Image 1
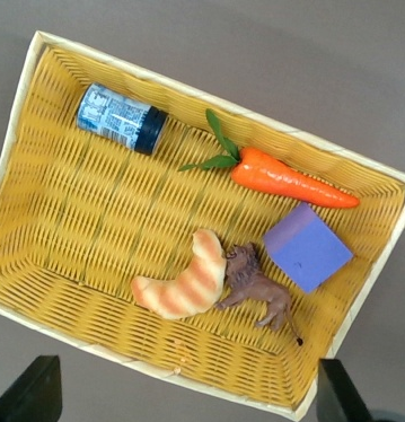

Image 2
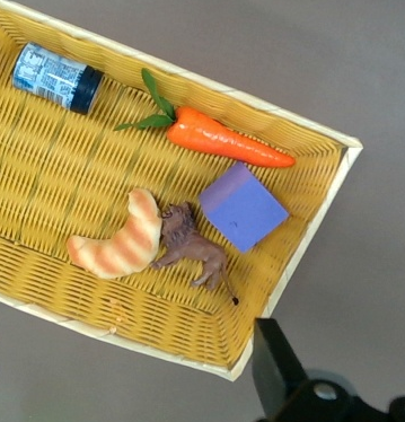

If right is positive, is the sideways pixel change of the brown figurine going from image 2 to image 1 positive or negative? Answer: Positive
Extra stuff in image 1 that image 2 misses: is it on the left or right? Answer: Left
